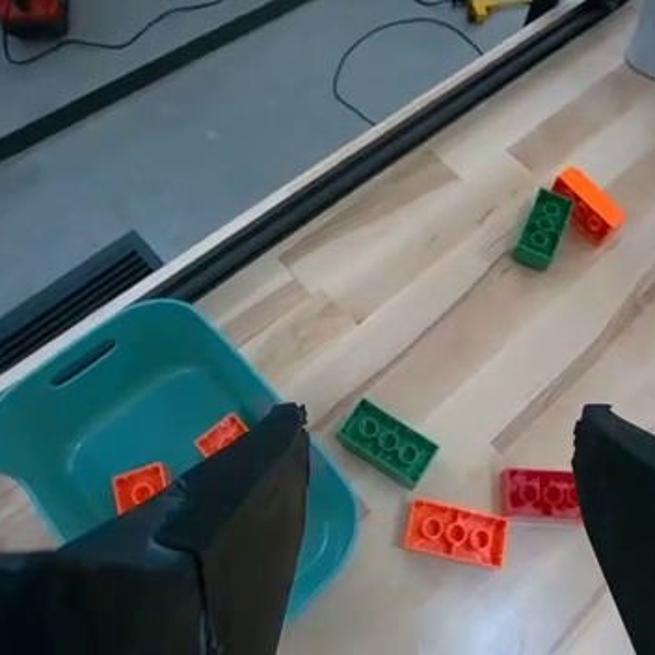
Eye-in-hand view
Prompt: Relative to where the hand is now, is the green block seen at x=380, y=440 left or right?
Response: Left

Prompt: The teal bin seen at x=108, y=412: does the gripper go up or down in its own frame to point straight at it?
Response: Down

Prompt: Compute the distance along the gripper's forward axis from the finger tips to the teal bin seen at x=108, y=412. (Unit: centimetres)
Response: About 27.4cm

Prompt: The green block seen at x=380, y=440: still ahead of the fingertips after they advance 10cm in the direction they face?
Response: Yes

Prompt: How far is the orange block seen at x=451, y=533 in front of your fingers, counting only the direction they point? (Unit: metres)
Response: About 0.230m

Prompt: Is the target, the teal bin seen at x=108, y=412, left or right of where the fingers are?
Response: Left

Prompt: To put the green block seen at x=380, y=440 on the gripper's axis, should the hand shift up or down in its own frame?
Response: Down

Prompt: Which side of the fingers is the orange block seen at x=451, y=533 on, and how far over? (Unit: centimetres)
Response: Right: 3.0cm

